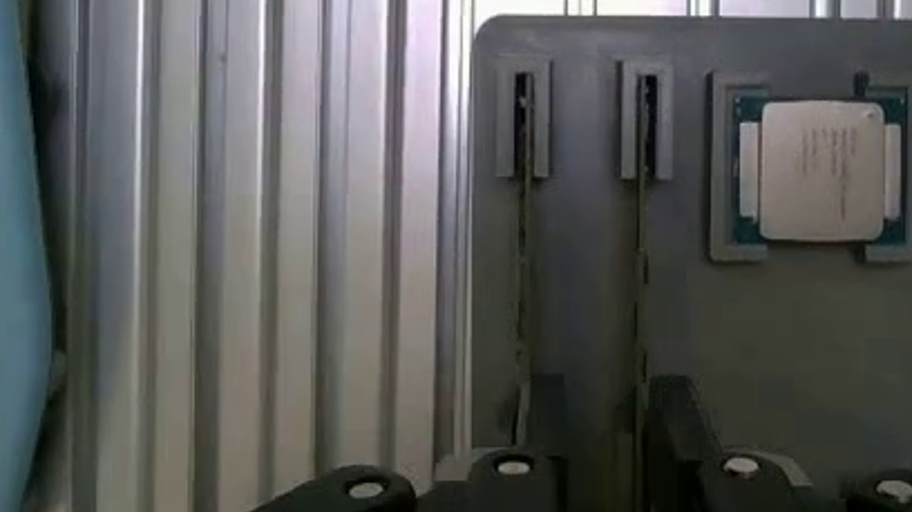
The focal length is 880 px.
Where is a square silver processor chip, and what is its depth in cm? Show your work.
Position in the image: (823, 146)
Edges: (822, 101), (822, 240)
Size in pixels = 240 − 101 = 139 px
Physical size ≈ 4.2 cm
Depth = focal length × physical size / size in pixels = 880 × 4.2 / 139 = 26.6 cm
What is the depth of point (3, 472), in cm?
25.5
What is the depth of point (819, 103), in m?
0.26
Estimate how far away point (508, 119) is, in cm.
25.9
